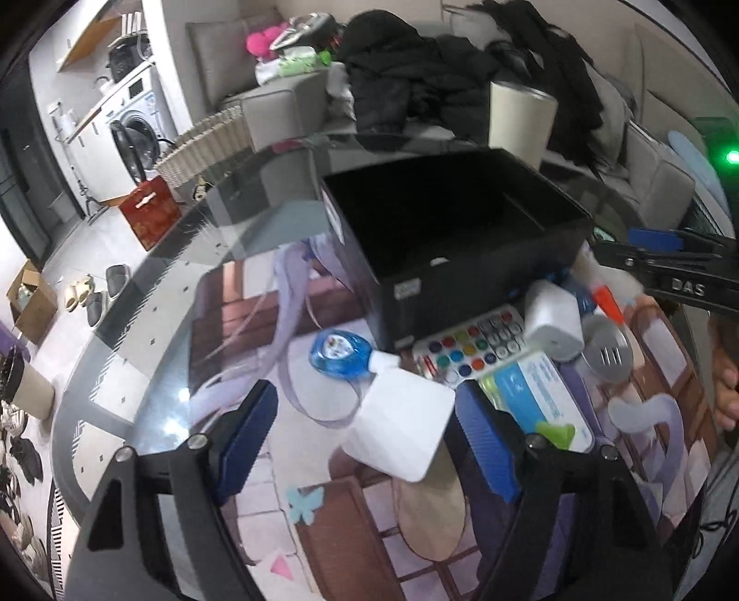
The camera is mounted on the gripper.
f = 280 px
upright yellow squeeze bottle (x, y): Upright yellow squeeze bottle not found
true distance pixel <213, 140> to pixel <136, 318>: 84.2 centimeters
